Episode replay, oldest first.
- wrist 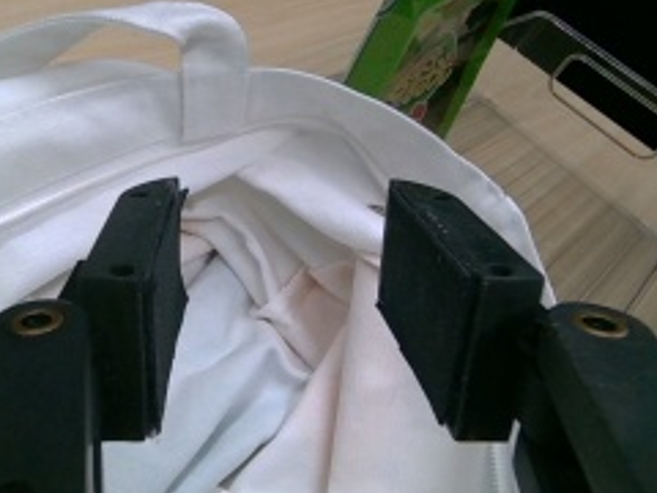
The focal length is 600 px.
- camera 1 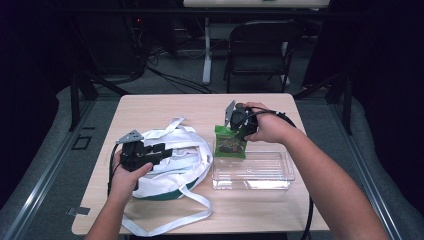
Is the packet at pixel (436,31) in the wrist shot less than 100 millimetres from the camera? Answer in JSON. {"value": false}
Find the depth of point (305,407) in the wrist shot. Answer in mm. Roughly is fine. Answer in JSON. {"value_mm": 226}
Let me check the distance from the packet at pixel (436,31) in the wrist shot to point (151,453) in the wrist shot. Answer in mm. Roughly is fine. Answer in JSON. {"value_mm": 201}
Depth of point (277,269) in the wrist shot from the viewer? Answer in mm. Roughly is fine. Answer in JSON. {"value_mm": 263}
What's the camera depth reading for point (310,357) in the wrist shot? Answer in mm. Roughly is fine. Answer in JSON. {"value_mm": 251}
